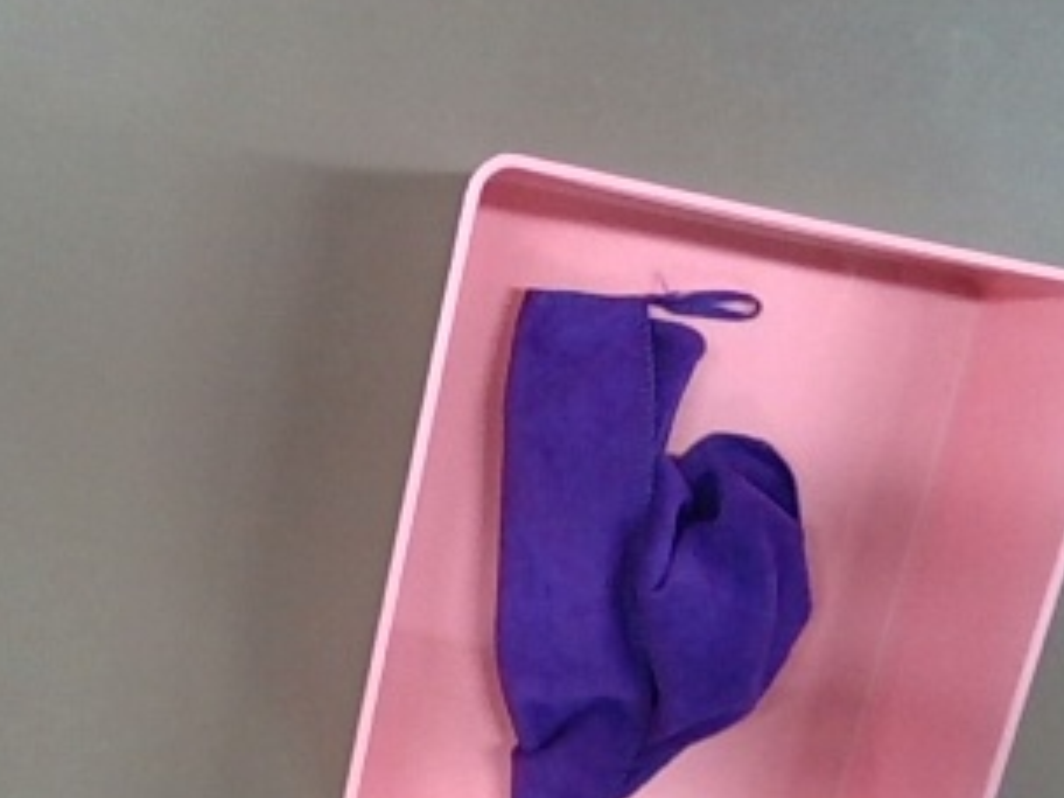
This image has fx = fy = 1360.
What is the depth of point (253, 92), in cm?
52.6
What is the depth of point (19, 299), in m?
0.54
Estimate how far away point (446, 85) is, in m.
0.53
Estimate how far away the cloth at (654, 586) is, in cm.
57.5
